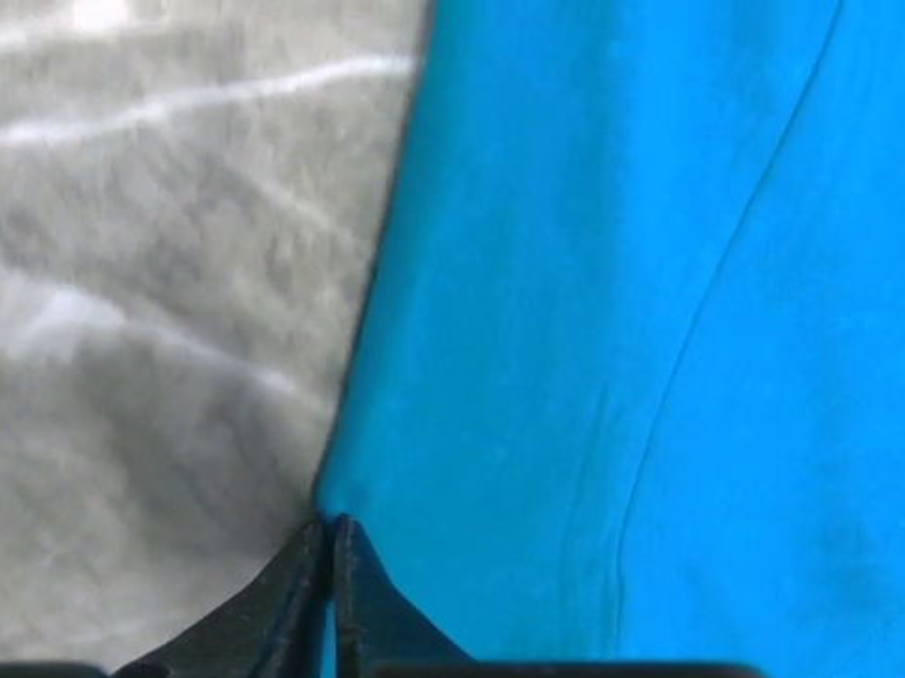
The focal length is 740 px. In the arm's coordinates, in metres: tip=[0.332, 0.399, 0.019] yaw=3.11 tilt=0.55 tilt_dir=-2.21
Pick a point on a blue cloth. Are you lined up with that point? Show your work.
Blue cloth: at (637, 429)
Spot straight below the gripper: (326, 531)
Offset right in the image ≈ 0.074 m
Offset up in the image ≈ 0.012 m
Image right, in the arm's axes = (cos(yaw), sin(yaw)) = (cos(3.11), sin(3.11)) = (-1.000, 0.032)
Image up, in the arm's axes = (-sin(yaw), cos(yaw)) = (-0.032, -1.000)
Move = offset right · image right + offset up · image up = 0.074 · (-1.000, 0.032) + 0.012 · (-0.032, -1.000) = (-0.074, -0.010) m
Goal = tip + move = (0.332, 0.399) + (-0.074, -0.010) = (0.258, 0.389) m
Distance to move = √((-0.074)² + (-0.010)²) = 0.075 m
Lined up (within 0.02 m)? 0.075 ≥ 0.02, so no
